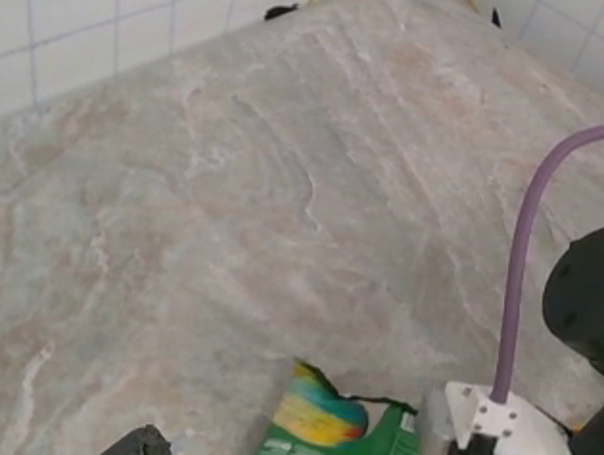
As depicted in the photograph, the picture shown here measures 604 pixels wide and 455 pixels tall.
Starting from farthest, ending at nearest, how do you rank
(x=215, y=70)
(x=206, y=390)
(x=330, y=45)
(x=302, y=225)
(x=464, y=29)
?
(x=464, y=29) > (x=330, y=45) > (x=215, y=70) > (x=302, y=225) > (x=206, y=390)

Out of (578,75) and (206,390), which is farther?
(578,75)

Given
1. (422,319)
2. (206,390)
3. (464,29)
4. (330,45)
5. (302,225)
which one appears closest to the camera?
(206,390)

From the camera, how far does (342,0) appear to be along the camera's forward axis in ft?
2.691

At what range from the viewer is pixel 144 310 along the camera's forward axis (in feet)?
1.674

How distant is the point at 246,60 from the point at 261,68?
0.017m

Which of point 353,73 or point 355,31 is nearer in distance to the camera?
point 353,73

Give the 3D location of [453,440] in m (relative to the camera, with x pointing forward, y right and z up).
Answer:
(0.332, 0.068, -0.095)

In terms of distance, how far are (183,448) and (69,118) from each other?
299mm

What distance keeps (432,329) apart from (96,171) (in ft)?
0.908

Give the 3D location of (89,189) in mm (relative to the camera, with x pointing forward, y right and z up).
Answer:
(575, -155, 29)

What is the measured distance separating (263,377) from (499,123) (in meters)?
0.371

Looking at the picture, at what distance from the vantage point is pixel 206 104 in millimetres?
663

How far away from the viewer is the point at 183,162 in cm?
61.0

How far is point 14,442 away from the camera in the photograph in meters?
0.439

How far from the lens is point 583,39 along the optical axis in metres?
0.847

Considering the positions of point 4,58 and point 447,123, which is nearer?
point 4,58

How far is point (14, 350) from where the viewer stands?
477mm

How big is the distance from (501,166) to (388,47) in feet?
0.622

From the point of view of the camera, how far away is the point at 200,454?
0.449m

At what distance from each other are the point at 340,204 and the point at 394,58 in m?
0.227

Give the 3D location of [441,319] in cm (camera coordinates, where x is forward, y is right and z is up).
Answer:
(54.3, 10.3, -6.7)

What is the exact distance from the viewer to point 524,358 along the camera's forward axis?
1.741 feet
